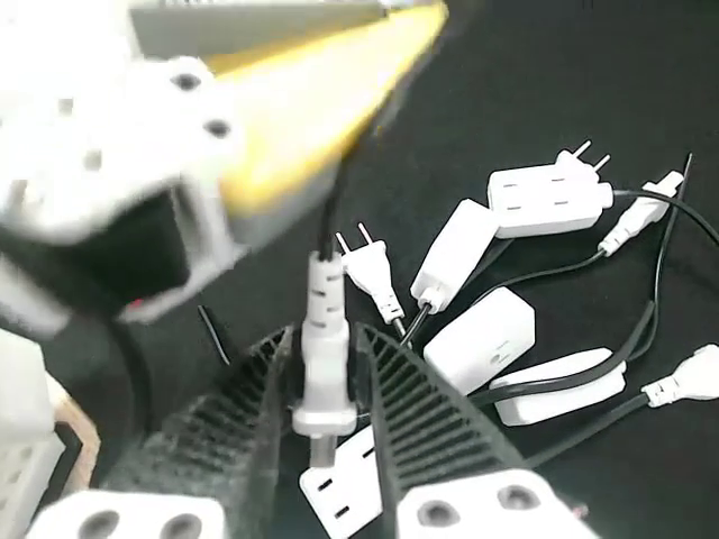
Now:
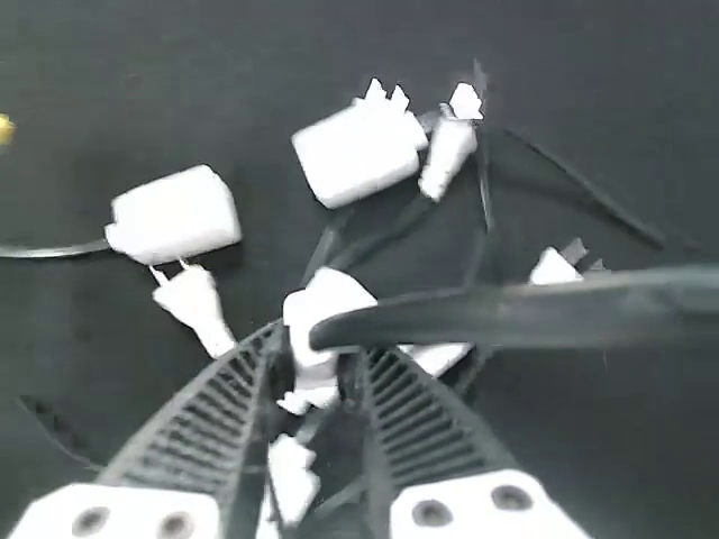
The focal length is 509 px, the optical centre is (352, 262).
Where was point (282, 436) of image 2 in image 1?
hidden
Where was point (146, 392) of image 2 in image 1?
hidden
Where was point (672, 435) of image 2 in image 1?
out of view
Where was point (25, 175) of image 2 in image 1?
hidden
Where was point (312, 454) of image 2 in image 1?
hidden
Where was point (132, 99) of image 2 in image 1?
hidden
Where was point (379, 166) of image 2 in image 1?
[569, 217]
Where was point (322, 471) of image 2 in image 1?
hidden
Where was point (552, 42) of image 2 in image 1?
out of view
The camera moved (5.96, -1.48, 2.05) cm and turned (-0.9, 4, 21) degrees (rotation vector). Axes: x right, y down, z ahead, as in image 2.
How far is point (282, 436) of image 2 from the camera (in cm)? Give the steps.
Same point in image 1: hidden, so can't triangulate
Depth: about 20.9 cm
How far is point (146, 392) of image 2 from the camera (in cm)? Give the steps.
Same point in image 1: hidden, so can't triangulate
Depth: about 22.0 cm
